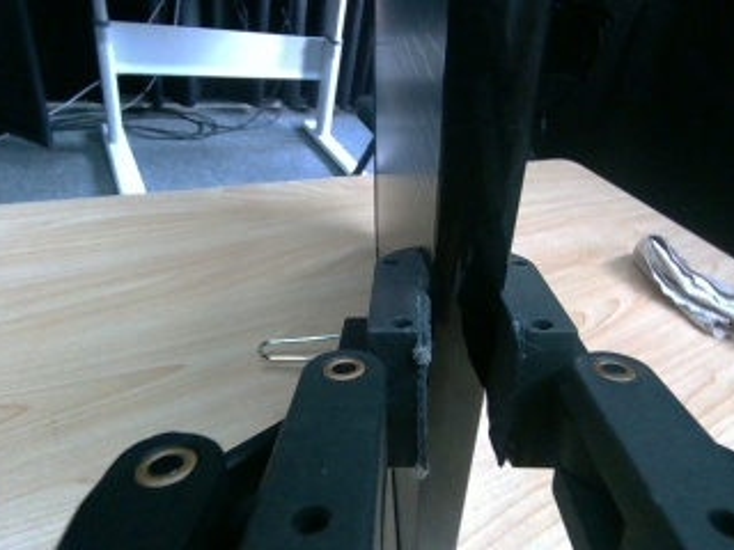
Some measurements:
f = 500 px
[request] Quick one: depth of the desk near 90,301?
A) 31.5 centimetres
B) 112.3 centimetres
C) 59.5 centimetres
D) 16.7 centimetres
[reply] A
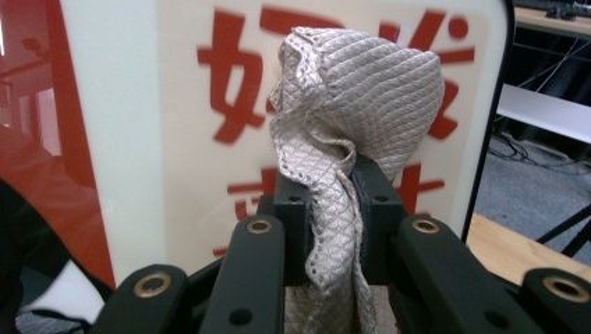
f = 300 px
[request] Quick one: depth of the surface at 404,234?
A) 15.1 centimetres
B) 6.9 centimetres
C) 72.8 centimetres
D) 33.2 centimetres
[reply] B
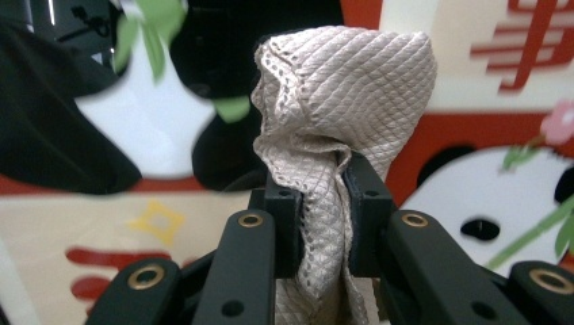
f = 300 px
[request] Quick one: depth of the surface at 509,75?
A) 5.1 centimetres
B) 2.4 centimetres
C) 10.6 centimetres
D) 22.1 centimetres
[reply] C
